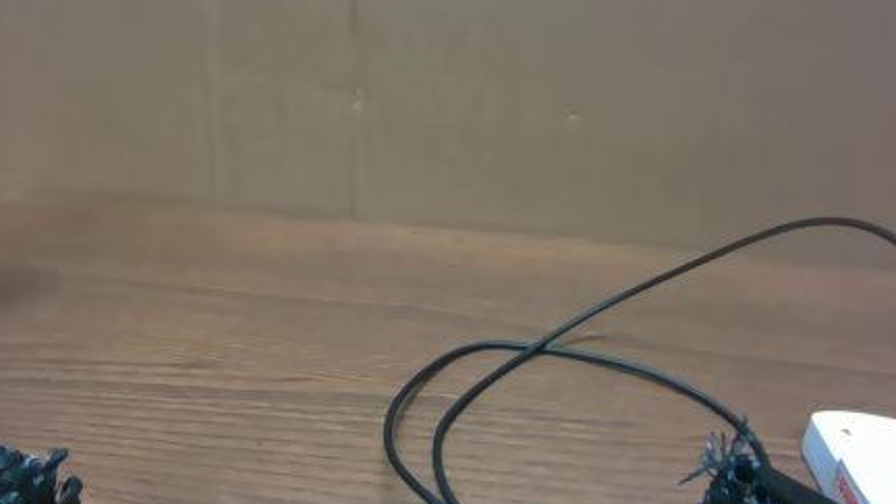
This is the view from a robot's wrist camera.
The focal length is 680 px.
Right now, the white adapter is 29.7 cm from the gripper tips.
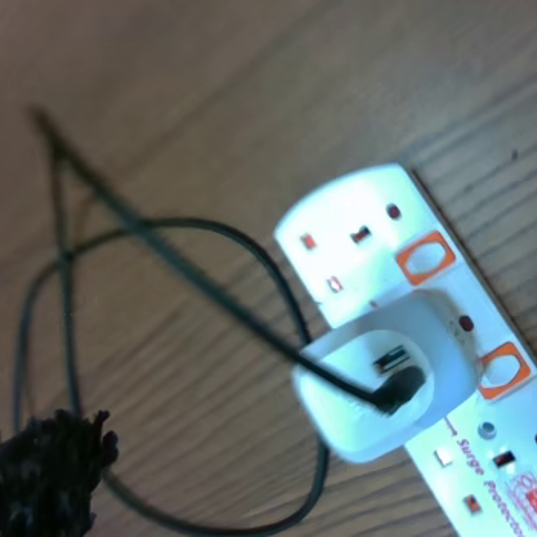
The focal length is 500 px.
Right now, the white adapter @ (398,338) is 8.6 cm from the gripper tips.
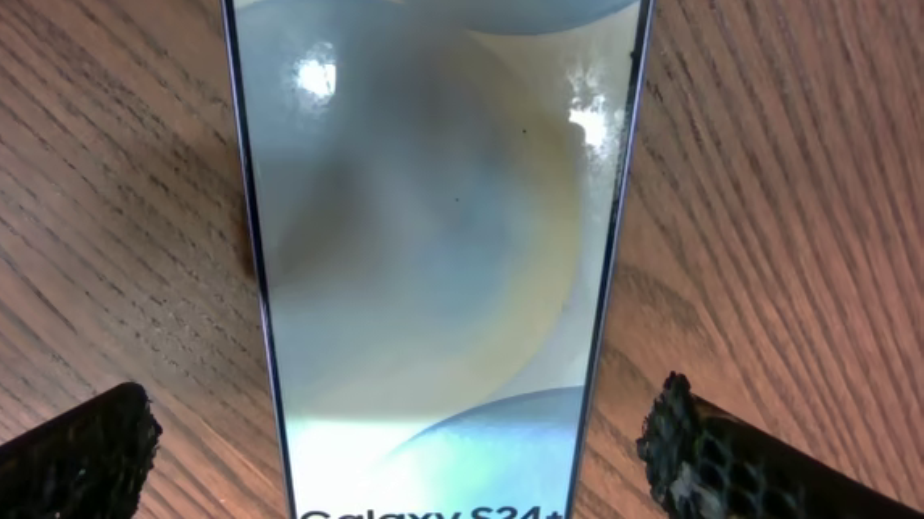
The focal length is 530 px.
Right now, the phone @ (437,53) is 6.9 cm from the gripper tips.
